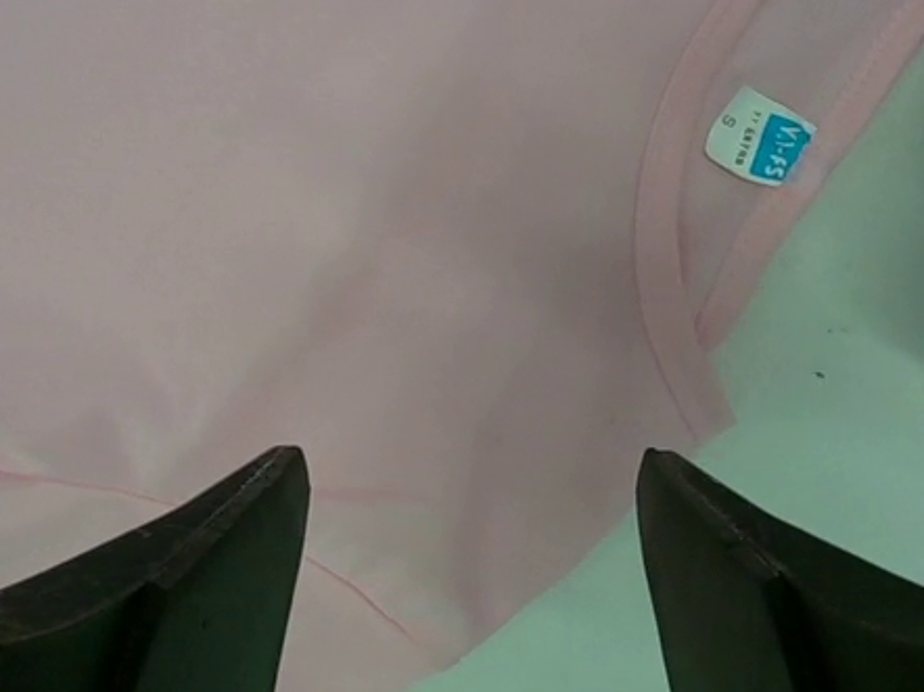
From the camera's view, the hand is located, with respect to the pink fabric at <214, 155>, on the right.
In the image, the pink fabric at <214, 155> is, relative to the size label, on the left.
